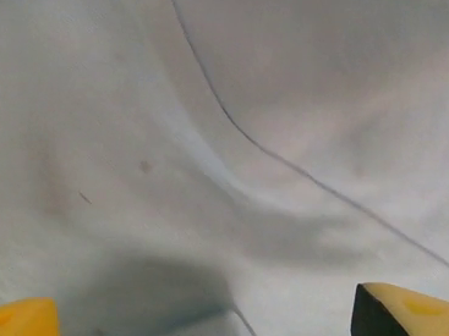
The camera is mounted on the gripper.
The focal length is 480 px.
In the tool frame, the cloth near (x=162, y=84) is offset from the fingertips by 1.0 centimetres left, 3.4 centimetres up and 3.3 centimetres forward.
